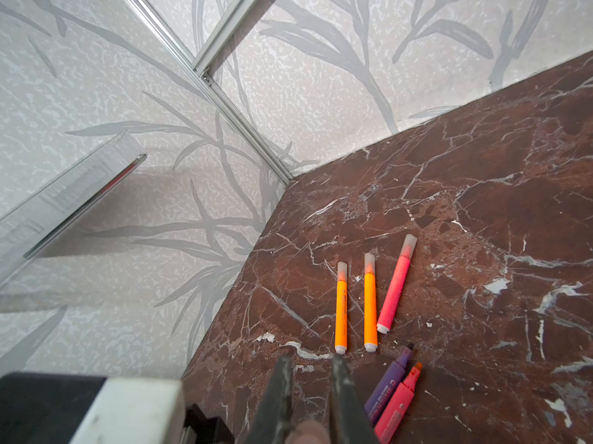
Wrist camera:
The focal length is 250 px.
lens-to-point at [432, 83] distance (millimetres): 505
the point at [497, 31] or the point at [422, 107] nearer camera: point at [497, 31]
camera depth of the point at [413, 281] (millimetres): 315
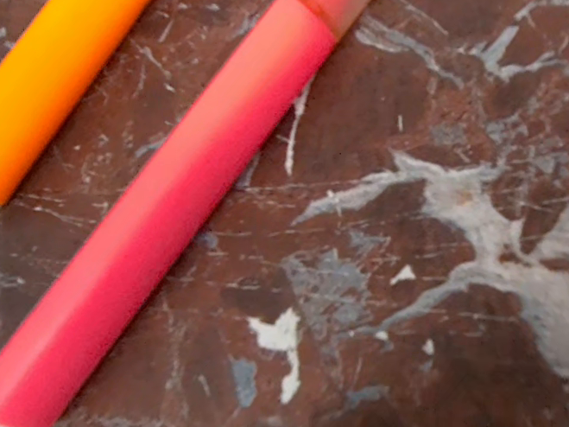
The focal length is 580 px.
lens-to-point at [554, 334] distance (millimetres): 100
the point at [547, 191] or the point at [67, 276] nearer camera: point at [547, 191]
camera depth of the point at [14, 340] (millimetres): 130
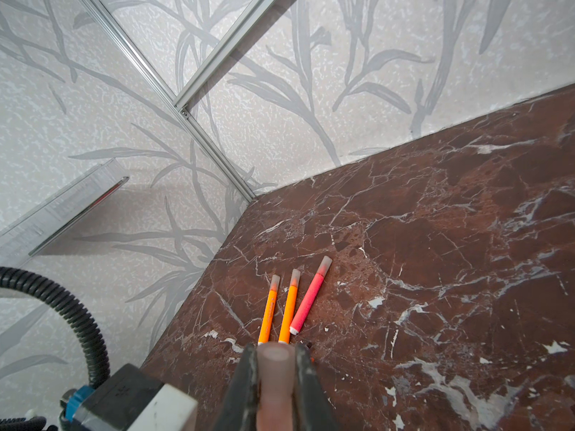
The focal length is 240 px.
lens-to-point at [338, 110] distance (millimetres): 610
the point at [376, 340] or the point at [268, 304] nearer camera: point at [376, 340]
camera depth of the point at [334, 110] (millimetres): 614
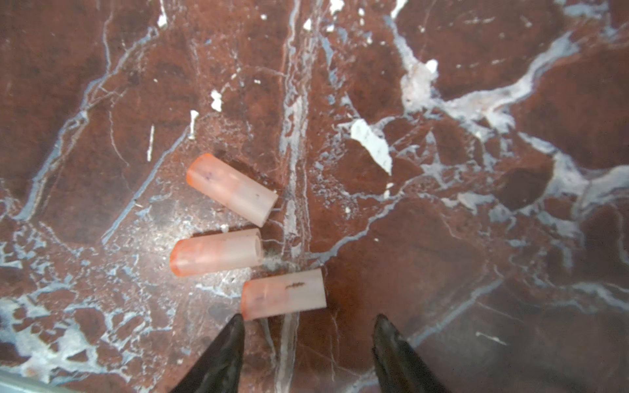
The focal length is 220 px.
lens-to-point at [358, 167] distance (millimetres): 103
camera depth of the point at [47, 250] (millimetres): 106
